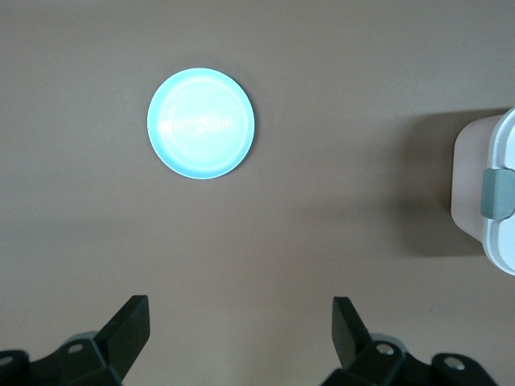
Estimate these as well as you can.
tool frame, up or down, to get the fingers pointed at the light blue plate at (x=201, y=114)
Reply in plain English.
To aim directly at the light blue plate at (x=201, y=114), the end effector must shift, in its own frame, up.
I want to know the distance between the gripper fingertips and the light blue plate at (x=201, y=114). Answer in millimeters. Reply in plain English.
Measured at the fingertips, my distance to the light blue plate is 434 mm.
